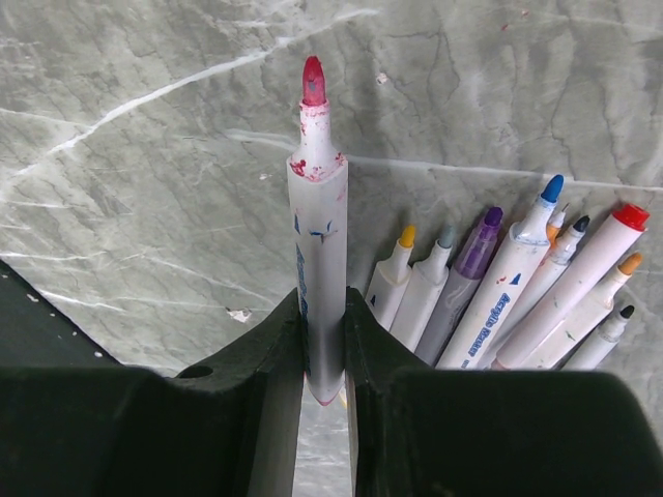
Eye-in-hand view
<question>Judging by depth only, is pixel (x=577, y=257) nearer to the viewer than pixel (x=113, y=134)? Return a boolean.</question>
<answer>False</answer>
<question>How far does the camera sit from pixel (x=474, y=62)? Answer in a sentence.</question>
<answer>Relative to the camera, pixel (x=474, y=62) sits at a depth of 98 millimetres.</answer>
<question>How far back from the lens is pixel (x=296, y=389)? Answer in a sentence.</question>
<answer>From the look of it, pixel (x=296, y=389) is 108 millimetres from the camera.</answer>
